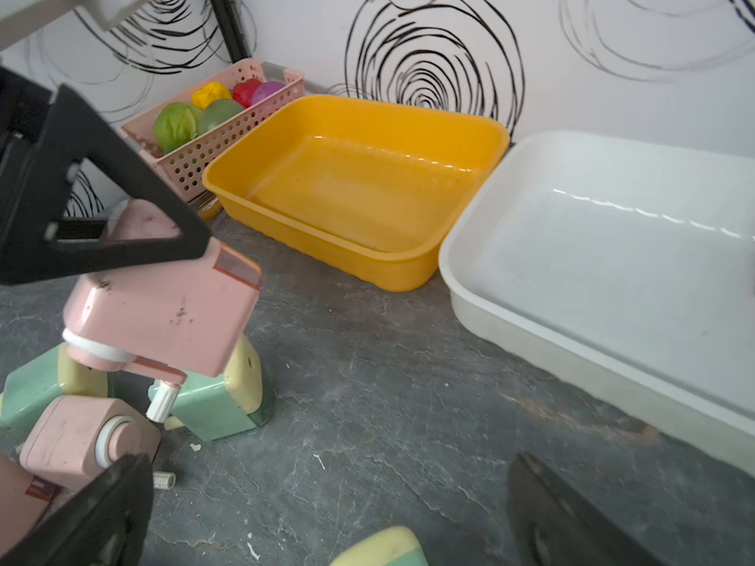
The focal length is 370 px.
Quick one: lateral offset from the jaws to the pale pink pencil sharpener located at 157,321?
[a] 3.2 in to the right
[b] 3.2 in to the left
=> [b]
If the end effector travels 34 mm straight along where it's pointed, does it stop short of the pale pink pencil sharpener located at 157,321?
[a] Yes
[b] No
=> [a]
